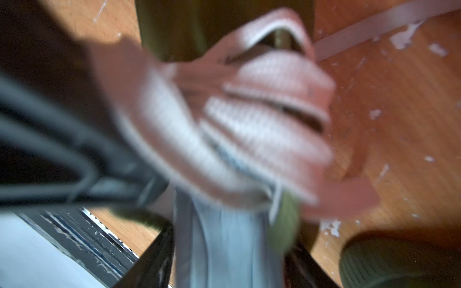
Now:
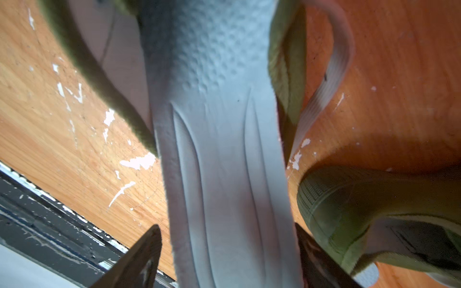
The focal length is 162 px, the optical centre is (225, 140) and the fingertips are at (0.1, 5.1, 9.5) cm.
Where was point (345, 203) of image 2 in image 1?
out of view
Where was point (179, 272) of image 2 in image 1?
out of view
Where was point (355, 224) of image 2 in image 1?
out of view
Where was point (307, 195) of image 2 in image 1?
[351, 274]
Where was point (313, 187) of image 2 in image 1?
[356, 265]
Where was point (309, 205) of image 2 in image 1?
[353, 286]
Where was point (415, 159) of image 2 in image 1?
out of view
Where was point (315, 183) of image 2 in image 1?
[359, 260]
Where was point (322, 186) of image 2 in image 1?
[367, 267]
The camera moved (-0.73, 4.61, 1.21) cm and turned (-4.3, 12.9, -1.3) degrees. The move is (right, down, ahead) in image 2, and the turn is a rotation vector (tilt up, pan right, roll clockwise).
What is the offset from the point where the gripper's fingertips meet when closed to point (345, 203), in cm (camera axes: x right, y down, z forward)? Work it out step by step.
Match in image 1: out of view, so can't triangulate
Depth: about 12.2 cm
Right of the camera: about 9.1 cm
Down from the camera: about 4.5 cm
From the fingertips = (right, down, depth) - fingertips = (9.1, 4.5, 12.2) - (0.1, 5.1, 9.5) = (9.0, -0.6, 2.7) cm
Between the fingers? no
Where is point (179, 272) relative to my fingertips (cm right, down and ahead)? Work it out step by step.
Match in image 1: out of view, so can't triangulate
Depth: about 7.6 cm
Right of the camera: about -2.2 cm
Down from the camera: about 5.8 cm
From the fingertips = (right, down, depth) - fingertips = (-2.2, 5.8, 7.6) - (0.1, 5.1, 9.5) = (-2.3, 0.7, -1.9) cm
Between the fingers? maybe
